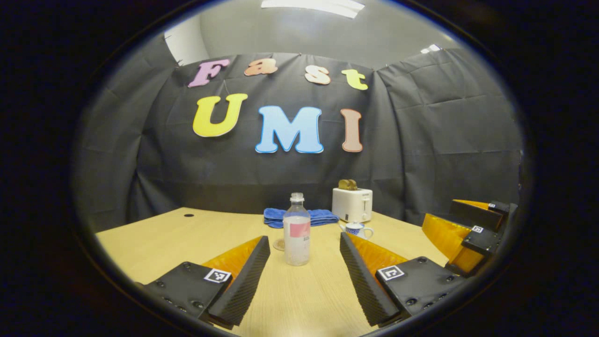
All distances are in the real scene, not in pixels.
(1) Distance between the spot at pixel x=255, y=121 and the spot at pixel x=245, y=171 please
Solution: roughly 13 inches
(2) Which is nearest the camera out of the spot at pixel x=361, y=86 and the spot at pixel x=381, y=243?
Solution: the spot at pixel x=381, y=243
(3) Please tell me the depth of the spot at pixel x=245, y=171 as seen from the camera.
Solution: roughly 31 inches
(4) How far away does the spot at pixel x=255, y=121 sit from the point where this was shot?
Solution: roughly 32 inches
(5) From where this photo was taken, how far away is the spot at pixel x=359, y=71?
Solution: roughly 35 inches
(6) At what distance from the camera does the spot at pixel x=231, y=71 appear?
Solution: roughly 31 inches
